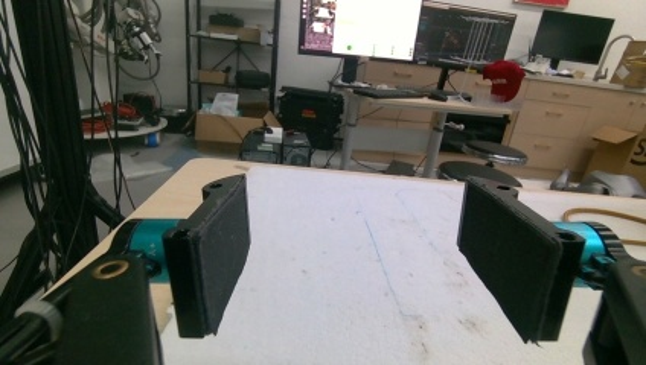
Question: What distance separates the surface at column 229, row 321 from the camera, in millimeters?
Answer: Around 191 mm.

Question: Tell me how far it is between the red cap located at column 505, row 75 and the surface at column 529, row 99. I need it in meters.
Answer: That's roughly 1.306 m.

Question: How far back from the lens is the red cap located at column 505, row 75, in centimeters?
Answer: The red cap located at column 505, row 75 sits about 160.0 cm away.

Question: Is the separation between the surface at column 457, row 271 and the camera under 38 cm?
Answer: Yep.

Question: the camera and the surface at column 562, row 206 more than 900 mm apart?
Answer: Nope.

